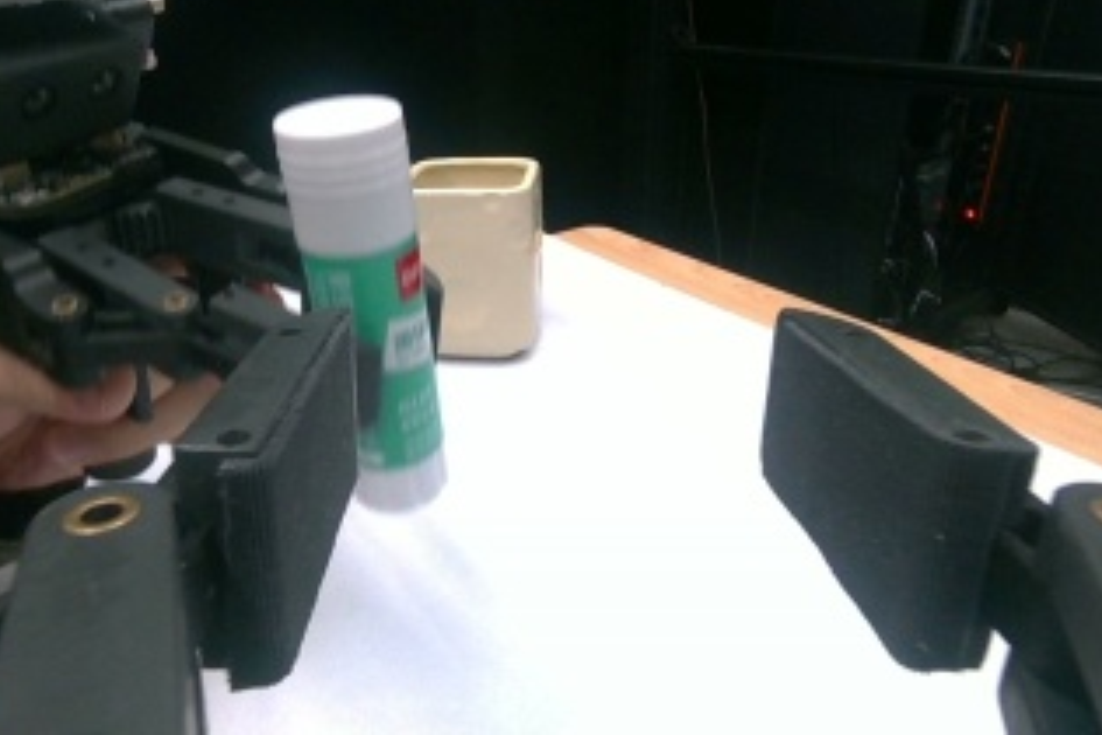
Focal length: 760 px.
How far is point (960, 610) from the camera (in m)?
0.076
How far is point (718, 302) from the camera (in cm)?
57.9
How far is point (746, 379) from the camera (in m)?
0.439
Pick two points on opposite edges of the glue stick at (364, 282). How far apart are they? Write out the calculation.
True span ≈ 9.5 cm
Edges: (334, 100), (402, 508)
Span in pixels = √((402 − 334)² + (508 − 100)²) = 414 px
